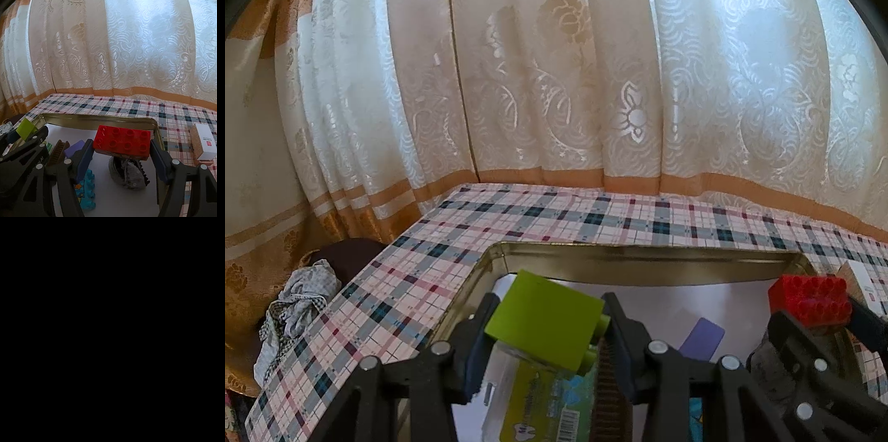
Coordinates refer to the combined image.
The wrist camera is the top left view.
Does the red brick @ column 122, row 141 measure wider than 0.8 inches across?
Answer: Yep.
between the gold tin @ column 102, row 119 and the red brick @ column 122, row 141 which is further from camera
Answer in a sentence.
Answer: Depth comparison of the gold tin @ column 102, row 119 and the red brick @ column 122, row 141: the farther is the gold tin.
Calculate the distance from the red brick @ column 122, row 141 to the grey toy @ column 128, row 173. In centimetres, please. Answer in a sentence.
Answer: Between the red brick @ column 122, row 141 and the grey toy @ column 128, row 173, the distance is 5 centimetres.
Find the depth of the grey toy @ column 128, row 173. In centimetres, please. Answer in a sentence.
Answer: Seen from the camera, the grey toy @ column 128, row 173 lies at a depth of 12 centimetres.
